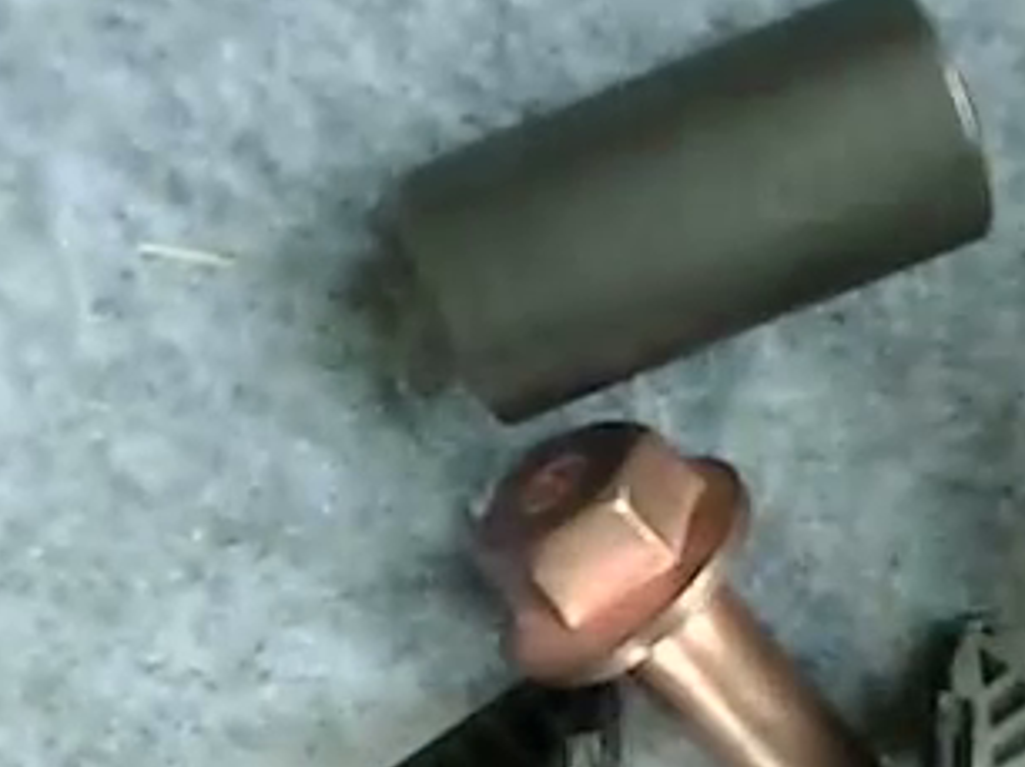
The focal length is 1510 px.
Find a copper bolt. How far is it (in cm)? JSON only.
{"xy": [705, 674], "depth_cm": 11.1}
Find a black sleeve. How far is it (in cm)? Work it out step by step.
Location: (688, 195)
Edges: (619, 85), (721, 340)
Span in the image = √((721 − 619)² + (340 − 85)²) = 275 px
True span ≈ 1.7 cm
Distance = focal length × true span ÷ span in the image = 1510 × 1.7 ÷ 275 = 9.3 cm
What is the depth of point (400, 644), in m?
0.115
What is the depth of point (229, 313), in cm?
10.5
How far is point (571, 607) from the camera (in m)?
0.100
